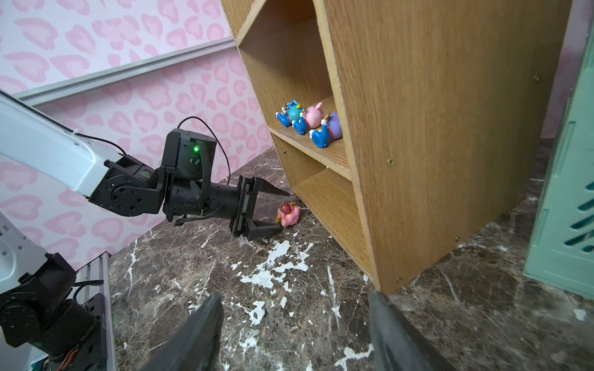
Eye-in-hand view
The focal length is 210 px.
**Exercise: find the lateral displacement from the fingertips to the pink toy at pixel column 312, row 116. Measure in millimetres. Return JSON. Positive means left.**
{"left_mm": -22}

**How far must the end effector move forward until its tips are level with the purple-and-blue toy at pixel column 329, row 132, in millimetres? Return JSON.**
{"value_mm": 175}

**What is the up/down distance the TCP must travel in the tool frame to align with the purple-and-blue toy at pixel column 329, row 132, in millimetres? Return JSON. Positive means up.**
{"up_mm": 34}

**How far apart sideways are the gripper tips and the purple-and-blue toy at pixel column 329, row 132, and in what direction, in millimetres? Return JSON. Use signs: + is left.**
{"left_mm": -37}

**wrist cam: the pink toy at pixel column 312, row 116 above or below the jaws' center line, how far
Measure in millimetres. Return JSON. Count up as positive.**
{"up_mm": 38}

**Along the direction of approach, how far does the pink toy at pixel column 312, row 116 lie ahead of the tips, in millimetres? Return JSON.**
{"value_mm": 248}

